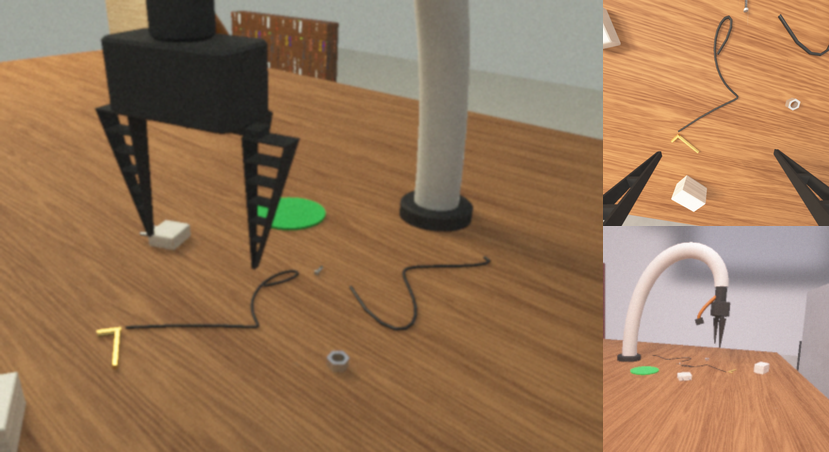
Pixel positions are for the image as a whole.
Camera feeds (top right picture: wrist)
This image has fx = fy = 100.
depth reading for the hex key near (685, 142)	188 mm
the nut near (794, 104) distance from lens	162 mm
sensor-to-block near (689, 193) distance	199 mm
estimated depth of the spot at pixel (624, 110)	173 mm
the spot at pixel (663, 27) depth estimate	132 mm
the spot at pixel (738, 35) depth value	133 mm
the bolt near (746, 8) z distance from camera	119 mm
